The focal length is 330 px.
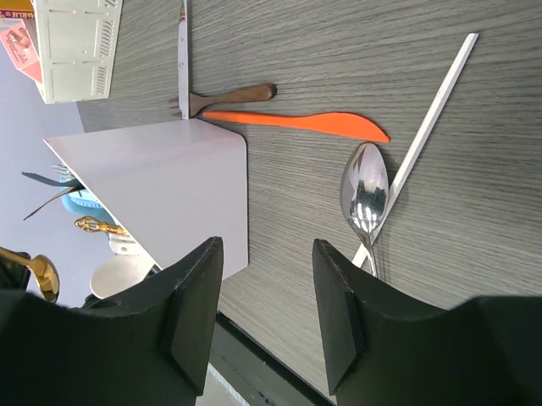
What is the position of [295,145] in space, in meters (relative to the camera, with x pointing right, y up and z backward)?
(0.017, 0.041, -0.241)

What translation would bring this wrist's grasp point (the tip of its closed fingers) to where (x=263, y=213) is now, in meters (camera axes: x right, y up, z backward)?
(-0.005, 0.008, -0.148)

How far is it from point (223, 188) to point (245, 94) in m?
0.079

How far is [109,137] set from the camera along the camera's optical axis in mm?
261

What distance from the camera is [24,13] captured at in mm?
411

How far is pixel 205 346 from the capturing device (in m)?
0.111

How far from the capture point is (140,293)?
0.082m

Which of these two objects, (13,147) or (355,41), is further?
(13,147)

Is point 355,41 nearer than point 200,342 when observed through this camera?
No

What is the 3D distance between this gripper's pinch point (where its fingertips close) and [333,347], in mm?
61

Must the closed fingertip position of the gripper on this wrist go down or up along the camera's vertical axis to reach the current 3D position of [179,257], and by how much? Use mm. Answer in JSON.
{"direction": "down", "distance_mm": 27}

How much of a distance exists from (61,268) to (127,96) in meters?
0.519

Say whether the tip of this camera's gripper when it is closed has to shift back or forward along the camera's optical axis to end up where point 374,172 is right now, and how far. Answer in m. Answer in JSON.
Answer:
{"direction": "forward", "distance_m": 0.041}

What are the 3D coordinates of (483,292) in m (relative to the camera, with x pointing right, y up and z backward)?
(0.109, -0.046, -0.170)

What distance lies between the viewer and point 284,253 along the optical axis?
0.956ft

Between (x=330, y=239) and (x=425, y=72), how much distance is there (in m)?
0.127

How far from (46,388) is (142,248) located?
219mm

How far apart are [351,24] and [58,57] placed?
0.397 metres

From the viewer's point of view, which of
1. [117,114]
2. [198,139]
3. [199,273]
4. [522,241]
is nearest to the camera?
[199,273]

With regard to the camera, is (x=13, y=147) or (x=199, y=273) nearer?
(x=199, y=273)

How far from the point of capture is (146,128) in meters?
0.293

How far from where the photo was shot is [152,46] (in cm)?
36.2

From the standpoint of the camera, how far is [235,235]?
31.2 cm

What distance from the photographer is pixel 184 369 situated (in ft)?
0.277

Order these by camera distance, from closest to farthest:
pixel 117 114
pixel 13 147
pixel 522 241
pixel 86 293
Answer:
1. pixel 522 241
2. pixel 117 114
3. pixel 13 147
4. pixel 86 293

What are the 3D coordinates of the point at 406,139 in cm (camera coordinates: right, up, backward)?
(7.2, 3.4, -17.7)

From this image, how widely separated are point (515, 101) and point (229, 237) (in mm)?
233
